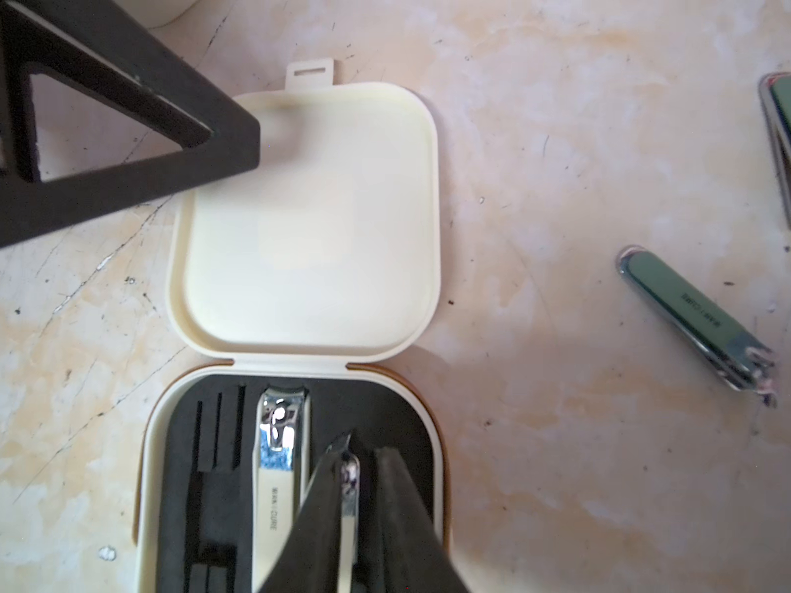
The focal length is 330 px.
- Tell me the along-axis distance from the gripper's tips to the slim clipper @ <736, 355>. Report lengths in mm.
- approx. 29 millimetres
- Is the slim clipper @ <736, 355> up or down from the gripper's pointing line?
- up
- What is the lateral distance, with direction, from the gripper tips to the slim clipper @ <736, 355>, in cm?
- right by 12.8 centimetres
